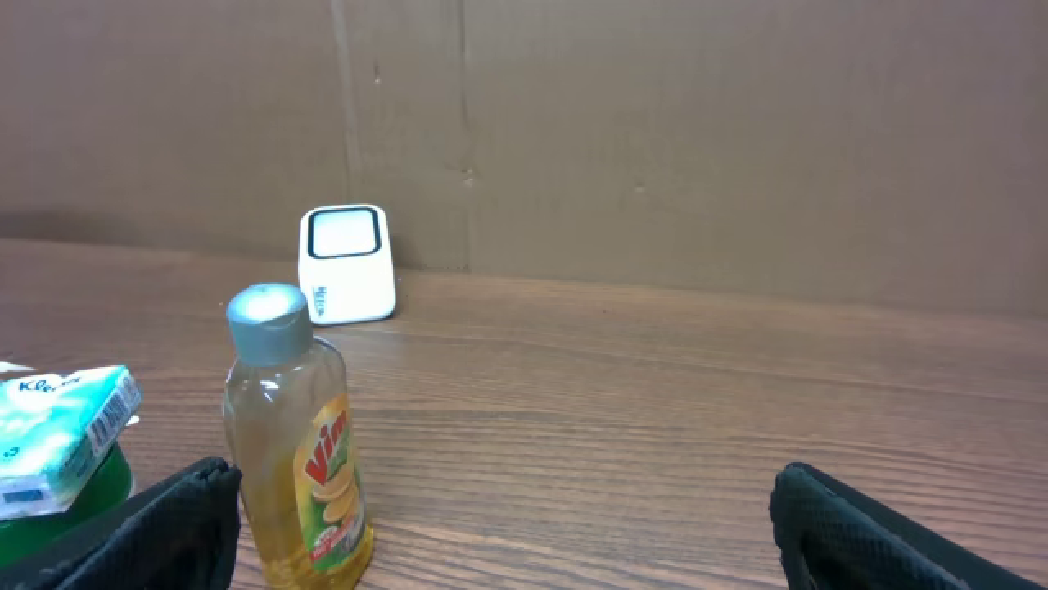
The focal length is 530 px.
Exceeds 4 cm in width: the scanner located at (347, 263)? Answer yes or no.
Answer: yes
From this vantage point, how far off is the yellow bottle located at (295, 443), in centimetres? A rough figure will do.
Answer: approx. 23 cm
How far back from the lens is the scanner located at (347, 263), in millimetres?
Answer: approx. 520 mm
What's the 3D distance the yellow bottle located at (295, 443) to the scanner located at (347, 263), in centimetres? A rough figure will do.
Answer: approx. 32 cm
